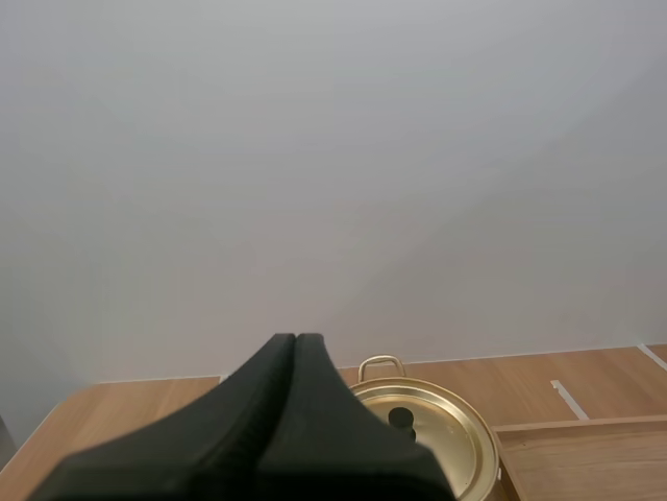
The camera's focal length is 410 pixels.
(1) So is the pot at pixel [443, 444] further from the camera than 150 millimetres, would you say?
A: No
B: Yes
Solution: B
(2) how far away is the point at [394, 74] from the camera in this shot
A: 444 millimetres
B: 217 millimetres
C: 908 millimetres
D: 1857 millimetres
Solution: A
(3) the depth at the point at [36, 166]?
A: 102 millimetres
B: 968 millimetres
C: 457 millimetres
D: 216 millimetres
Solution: C
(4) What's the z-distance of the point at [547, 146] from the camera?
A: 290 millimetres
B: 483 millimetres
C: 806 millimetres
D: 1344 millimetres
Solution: B
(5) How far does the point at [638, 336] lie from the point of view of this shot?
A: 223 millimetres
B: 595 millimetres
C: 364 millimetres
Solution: B
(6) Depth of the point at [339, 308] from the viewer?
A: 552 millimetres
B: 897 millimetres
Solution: A
